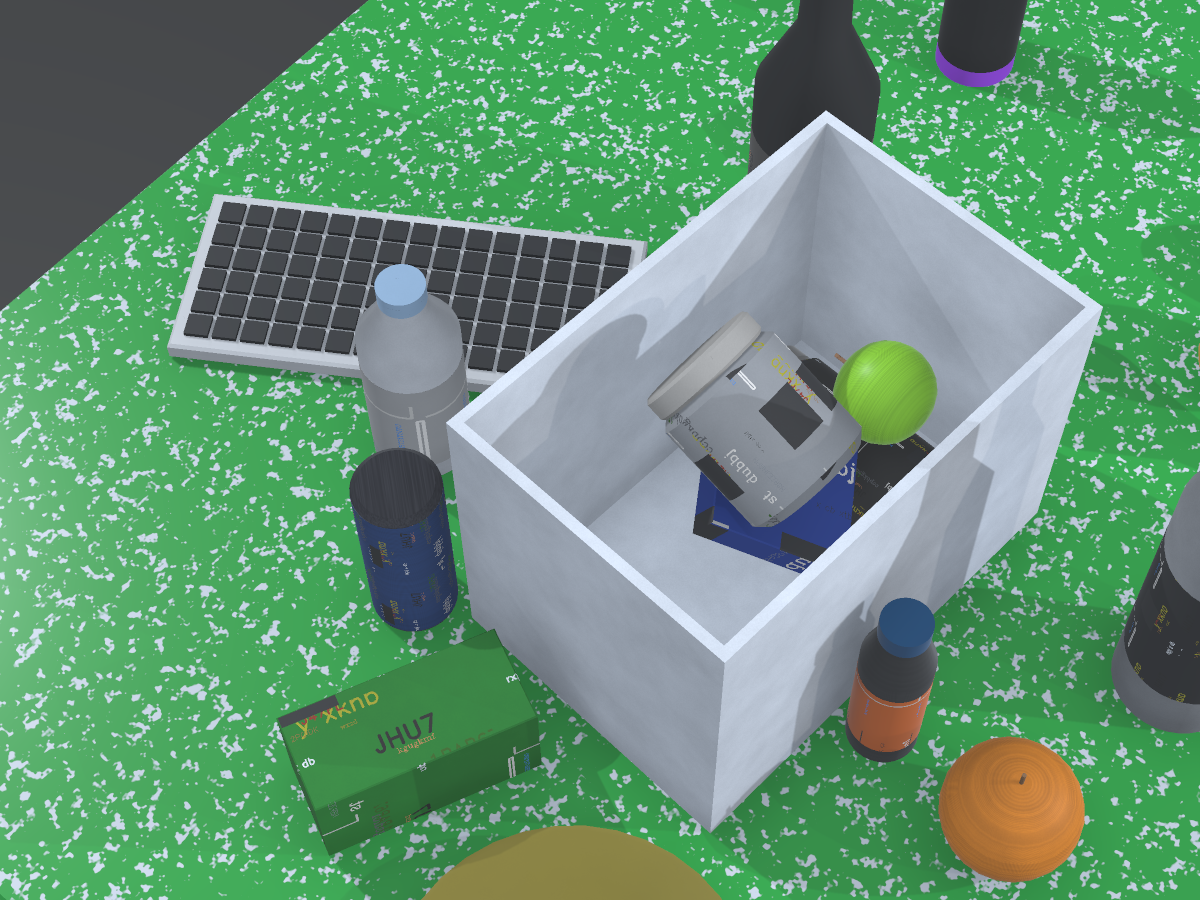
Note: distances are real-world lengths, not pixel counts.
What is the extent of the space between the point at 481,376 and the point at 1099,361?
40.6 centimetres

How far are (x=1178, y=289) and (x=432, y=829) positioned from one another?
2.027 ft

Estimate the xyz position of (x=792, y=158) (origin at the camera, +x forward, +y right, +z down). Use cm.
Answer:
(122.1, 11.0, -16.7)

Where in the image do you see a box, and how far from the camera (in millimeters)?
(412, 741), 1189 millimeters

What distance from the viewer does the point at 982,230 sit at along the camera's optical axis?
1183 millimetres

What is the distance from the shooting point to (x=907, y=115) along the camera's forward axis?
4.973 feet

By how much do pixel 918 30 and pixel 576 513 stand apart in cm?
49.3

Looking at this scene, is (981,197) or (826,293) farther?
(981,197)

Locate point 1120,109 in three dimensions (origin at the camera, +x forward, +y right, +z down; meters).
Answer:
(1.516, 0.370, -0.242)

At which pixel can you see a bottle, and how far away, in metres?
(411,365), 1.259 metres

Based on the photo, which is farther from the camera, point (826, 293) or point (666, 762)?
point (826, 293)

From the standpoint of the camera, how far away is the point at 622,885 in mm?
1202

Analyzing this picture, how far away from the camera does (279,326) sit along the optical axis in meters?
1.40

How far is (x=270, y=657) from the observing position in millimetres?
1293

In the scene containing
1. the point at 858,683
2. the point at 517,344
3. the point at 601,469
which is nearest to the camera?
the point at 858,683

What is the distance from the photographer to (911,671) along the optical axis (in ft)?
3.81

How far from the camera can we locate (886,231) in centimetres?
125.2

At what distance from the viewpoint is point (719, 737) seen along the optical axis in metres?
1.12

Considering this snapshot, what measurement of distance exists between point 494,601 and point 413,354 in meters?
0.15
